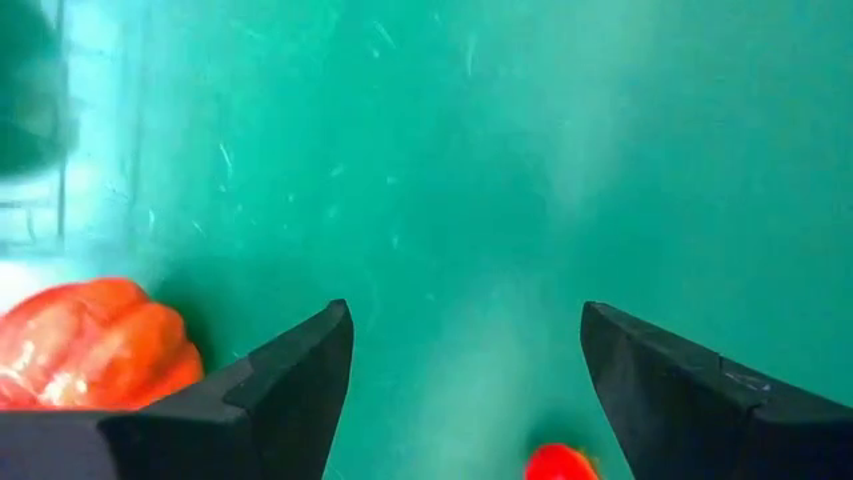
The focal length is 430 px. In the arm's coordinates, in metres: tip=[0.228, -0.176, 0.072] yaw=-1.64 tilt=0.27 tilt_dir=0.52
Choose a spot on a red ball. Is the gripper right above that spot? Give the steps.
Red ball: pixel (552, 459)
Where the gripper would land: (482, 265)
Error right in the picture ≈ 0.030 m
Error up in the picture ≈ -0.078 m
Picture right, in the arm's axes = (cos(yaw), sin(yaw)) = (cos(-1.64), sin(-1.64)) = (-0.069, -0.998)
Picture up, in the arm's axes = (-sin(yaw), cos(yaw)) = (0.998, -0.069)
Move = error right × picture right + error up × picture up = 0.030 × (-0.069, -0.998) + (-0.078) × (0.998, -0.069) = (-0.080, -0.025) m
Goal = tip + move = (0.228, -0.176) + (-0.080, -0.025) = (0.148, -0.201) m
Distance to move = √((-0.080)² + (-0.025)²) = 0.084 m
Lined up (within 0.02 m)? 0.084 ≥ 0.02, so no
